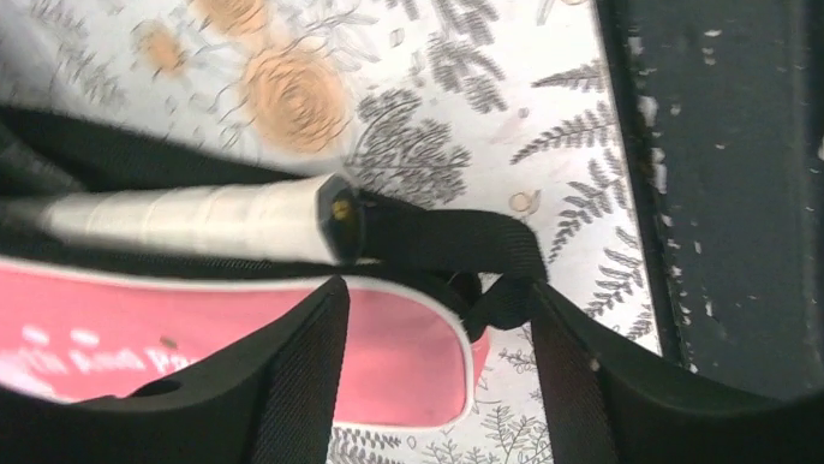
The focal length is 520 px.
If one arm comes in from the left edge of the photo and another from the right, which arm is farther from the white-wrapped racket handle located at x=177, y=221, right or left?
right

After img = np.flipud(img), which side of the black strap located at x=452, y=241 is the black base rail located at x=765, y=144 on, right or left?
right

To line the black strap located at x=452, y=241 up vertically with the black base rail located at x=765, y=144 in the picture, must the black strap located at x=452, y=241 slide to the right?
yes

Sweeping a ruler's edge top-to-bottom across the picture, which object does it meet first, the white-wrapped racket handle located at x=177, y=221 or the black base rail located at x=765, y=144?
the black base rail

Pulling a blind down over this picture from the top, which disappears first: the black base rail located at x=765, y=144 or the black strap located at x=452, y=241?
the black base rail

